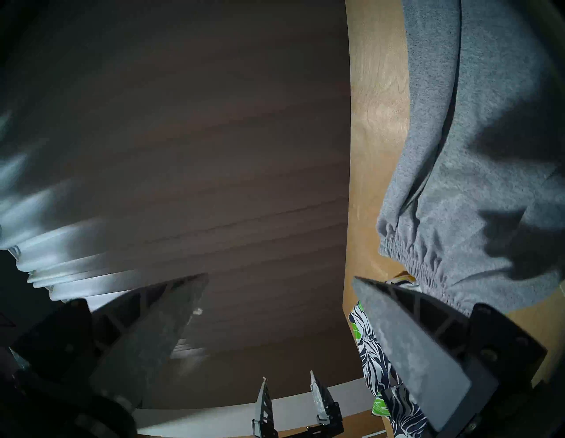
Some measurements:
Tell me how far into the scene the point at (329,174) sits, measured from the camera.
About 973mm
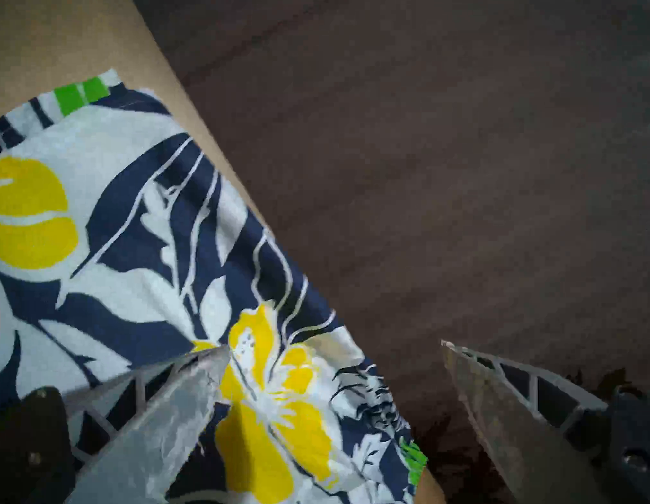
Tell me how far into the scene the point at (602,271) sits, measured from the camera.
About 962mm
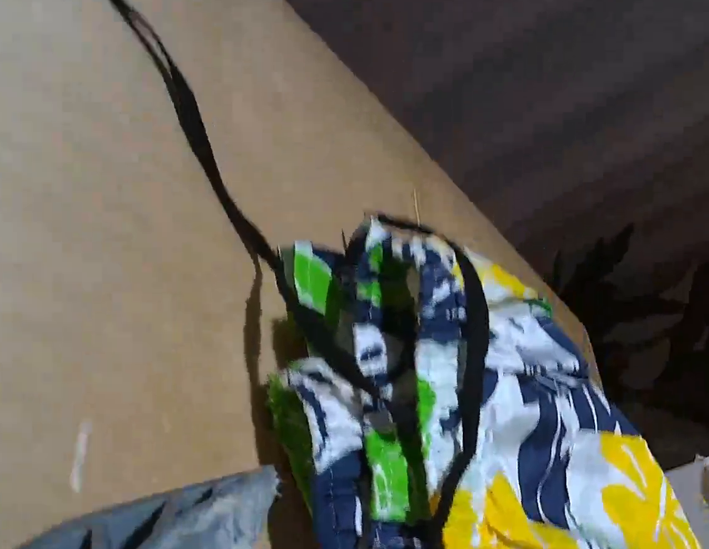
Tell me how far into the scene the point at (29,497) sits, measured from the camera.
About 159mm
